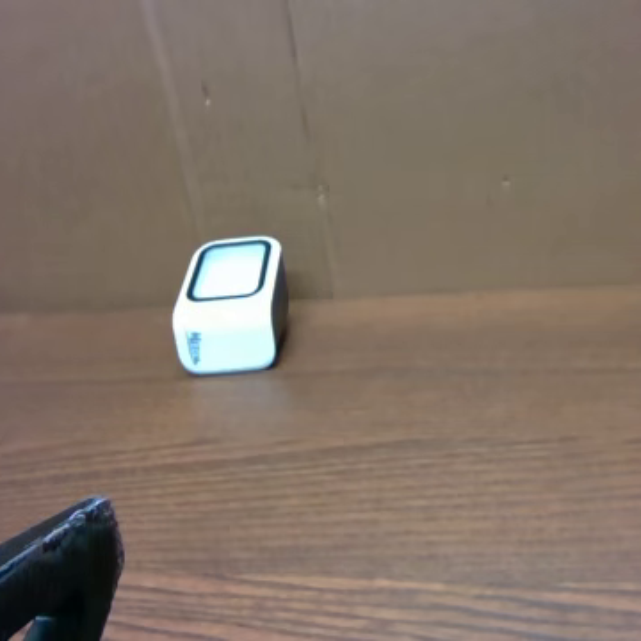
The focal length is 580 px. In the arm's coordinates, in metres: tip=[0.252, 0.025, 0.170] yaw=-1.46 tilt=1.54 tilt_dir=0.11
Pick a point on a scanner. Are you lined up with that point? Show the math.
Scanner: at (232, 307)
Where the gripper would land if lowered straight down: below the picture
Error right in the picture ≈ -0.160 m
Error up in the picture ≈ 0.389 m
Picture right, in the arm's axes = (cos(yaw), sin(yaw)) = (cos(-1.46), sin(-1.46)) = (0.111, -0.994)
Picture up, in the arm's axes = (-sin(yaw), cos(yaw)) = (0.994, 0.111)
Move = error right × picture right + error up × picture up = -0.160 × (0.111, -0.994) + 0.389 × (0.994, 0.111) = (0.369, 0.202) m
Target = tip + move = (0.252, 0.025) + (0.369, 0.202) = (0.621, 0.227) m
Distance to move = √(0.369² + 0.202²) = 0.421 m
Lined up (within 0.02 m)? 0.421 ≥ 0.02, so no
